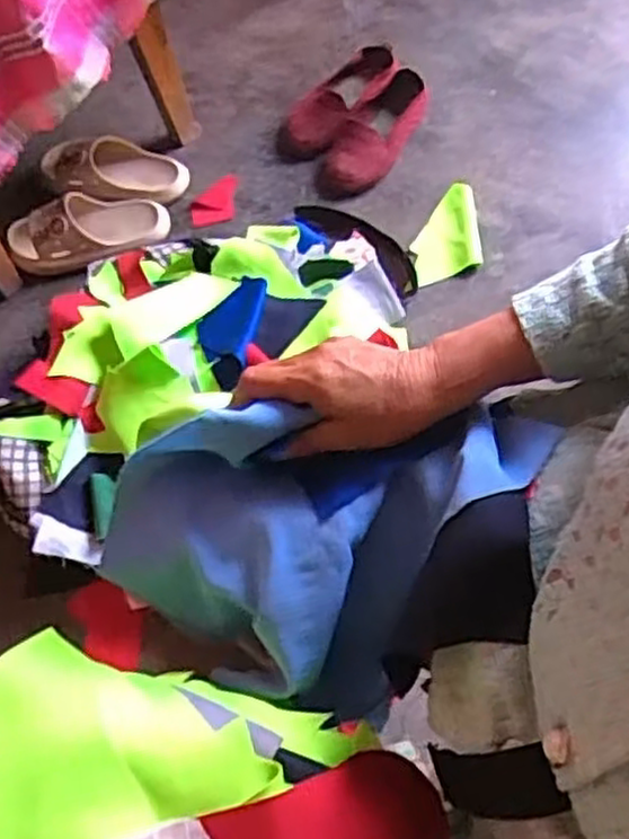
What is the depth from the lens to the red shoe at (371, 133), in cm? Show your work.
Opposite edges: (418, 74), (331, 200)
Real size across the view: about 22.1 cm
Size in pixels = sqrt((418 - 331)^2 + (200 - 74)^2) = 153 px
Focal length: about 820 px
Distance = focal length * real size / size in pixels = 820 * 22.1 / 153 = 118.4 cm
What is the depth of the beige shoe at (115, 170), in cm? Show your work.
Opposite edges: (40, 163), (190, 174)
Real size across the view: about 21.8 cm
Size in pixels = sqrt((190 - 40)^2 + (174 - 163)^2) = 150 px
Distance = focal length * real size / size in pixels = 820 * 21.8 / 150 = 119.2 cm
